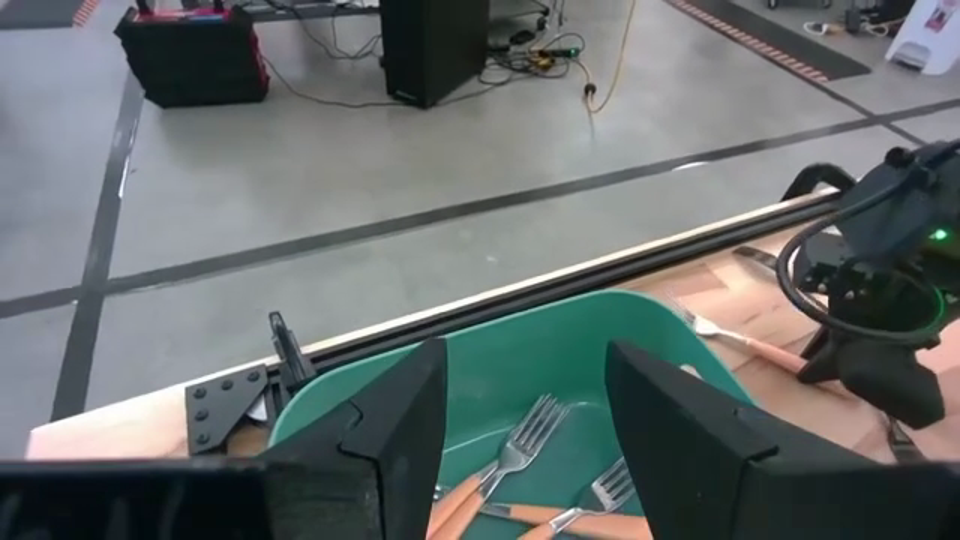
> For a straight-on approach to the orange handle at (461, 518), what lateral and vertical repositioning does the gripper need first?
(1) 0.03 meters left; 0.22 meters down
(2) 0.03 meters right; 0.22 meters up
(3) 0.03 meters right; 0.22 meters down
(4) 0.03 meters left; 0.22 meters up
(1) 0.03 meters left; 0.22 meters down
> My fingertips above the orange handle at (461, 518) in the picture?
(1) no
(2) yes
(2) yes
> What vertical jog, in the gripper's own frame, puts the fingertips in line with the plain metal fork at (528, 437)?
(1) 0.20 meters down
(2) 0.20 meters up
(1) 0.20 meters down
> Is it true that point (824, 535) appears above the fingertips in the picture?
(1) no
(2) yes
(1) no
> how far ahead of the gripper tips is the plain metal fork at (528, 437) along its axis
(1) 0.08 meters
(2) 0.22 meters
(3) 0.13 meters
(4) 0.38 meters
(2) 0.22 meters
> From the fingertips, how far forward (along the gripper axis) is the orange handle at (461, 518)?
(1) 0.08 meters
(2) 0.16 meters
(2) 0.16 meters
